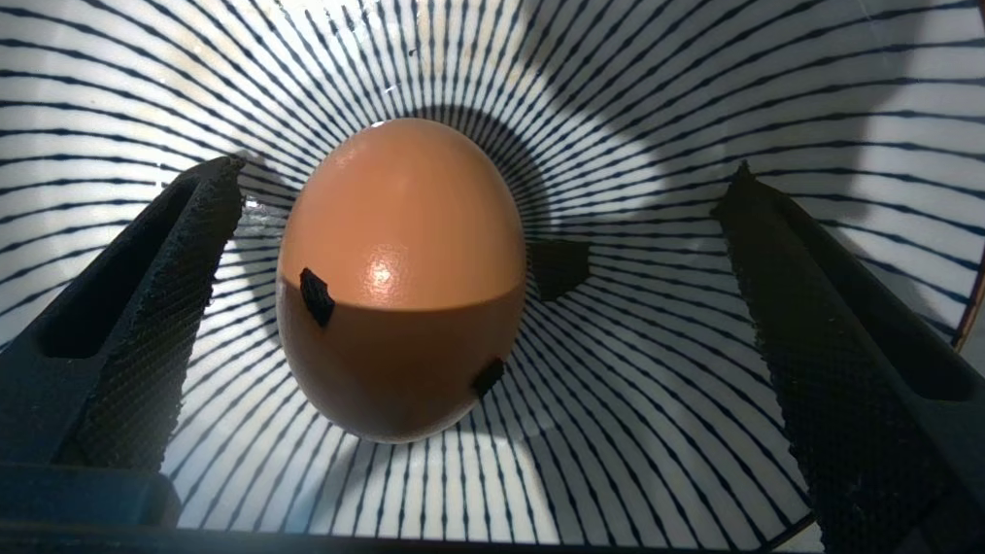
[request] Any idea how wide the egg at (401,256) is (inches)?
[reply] 1.5 in.
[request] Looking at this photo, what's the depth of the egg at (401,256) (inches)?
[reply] 3.4 in.
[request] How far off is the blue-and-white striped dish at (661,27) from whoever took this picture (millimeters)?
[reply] 109 mm.
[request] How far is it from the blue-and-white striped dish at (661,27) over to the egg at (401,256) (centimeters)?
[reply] 6.3 cm.
